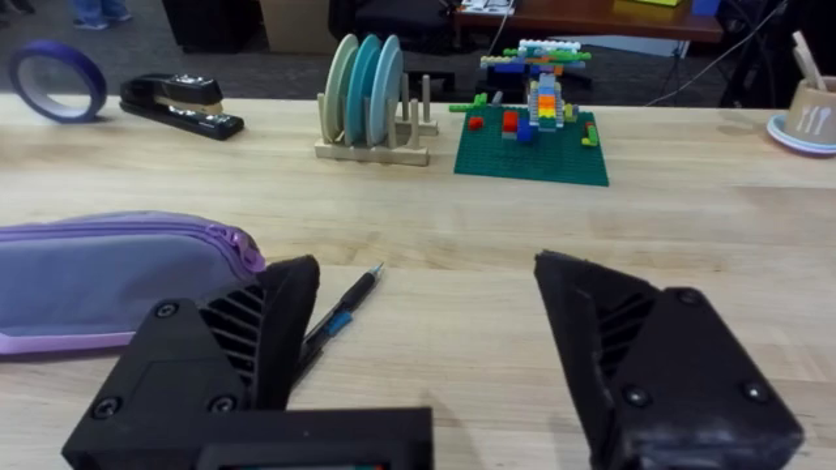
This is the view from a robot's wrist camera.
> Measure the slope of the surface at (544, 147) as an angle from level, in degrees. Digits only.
1
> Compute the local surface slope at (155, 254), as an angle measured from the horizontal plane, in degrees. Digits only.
63
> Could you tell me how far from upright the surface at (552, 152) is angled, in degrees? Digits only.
89
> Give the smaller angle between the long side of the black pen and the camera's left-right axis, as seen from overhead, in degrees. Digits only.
59
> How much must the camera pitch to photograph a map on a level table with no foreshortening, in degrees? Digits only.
49
